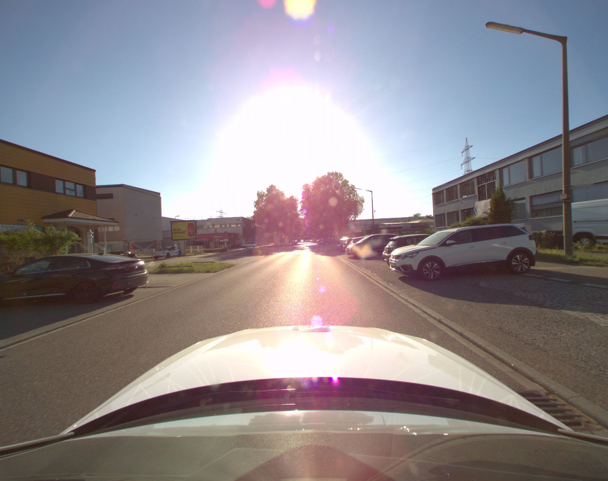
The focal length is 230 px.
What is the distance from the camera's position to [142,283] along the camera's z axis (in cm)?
774

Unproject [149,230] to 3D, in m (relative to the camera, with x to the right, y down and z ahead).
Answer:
(-23.25, -1.30, 33.33)

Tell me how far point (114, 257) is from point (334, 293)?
740 cm

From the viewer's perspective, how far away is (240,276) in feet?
35.7

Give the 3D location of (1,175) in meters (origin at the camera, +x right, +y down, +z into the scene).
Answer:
(-23.70, -4.87, 17.60)

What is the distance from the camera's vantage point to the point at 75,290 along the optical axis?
6645 mm

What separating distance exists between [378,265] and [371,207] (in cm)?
2400

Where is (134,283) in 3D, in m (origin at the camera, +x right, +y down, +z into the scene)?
(-5.63, 1.43, 7.35)

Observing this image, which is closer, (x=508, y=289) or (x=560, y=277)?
(x=508, y=289)

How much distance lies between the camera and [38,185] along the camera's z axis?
17.1 m

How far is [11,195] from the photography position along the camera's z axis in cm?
1553

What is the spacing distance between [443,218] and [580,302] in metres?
29.8

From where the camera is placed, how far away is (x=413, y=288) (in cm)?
657

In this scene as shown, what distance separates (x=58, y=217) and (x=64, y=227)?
880mm

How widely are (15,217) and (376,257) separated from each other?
990 inches

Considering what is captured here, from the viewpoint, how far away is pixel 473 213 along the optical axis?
25357mm

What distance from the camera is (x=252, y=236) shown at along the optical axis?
74597 millimetres

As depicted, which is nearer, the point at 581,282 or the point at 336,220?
the point at 581,282

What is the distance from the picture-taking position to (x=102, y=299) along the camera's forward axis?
23.0 feet

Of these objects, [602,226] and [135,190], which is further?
[135,190]

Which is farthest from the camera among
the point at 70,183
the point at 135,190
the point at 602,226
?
the point at 135,190

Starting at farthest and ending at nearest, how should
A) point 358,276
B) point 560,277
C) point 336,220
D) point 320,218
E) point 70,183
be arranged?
1. point 336,220
2. point 320,218
3. point 70,183
4. point 358,276
5. point 560,277

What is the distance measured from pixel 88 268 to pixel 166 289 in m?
2.40
